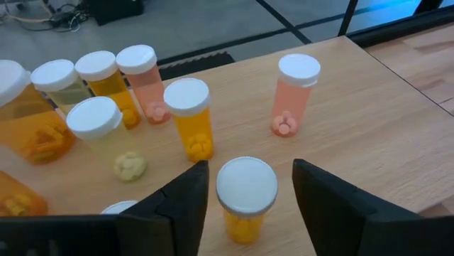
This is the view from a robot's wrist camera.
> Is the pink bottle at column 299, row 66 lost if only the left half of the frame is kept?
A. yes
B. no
A. yes
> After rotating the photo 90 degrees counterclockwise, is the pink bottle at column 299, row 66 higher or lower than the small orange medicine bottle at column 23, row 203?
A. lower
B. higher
B. higher
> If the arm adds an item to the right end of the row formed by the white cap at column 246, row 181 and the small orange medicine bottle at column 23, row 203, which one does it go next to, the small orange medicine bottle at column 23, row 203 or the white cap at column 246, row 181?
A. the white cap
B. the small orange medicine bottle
A. the white cap
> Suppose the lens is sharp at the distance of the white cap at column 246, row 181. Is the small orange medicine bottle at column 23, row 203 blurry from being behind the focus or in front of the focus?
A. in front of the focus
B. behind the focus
B. behind the focus
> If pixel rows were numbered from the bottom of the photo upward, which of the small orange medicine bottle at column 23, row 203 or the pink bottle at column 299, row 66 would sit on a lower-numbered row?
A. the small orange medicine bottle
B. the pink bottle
A. the small orange medicine bottle
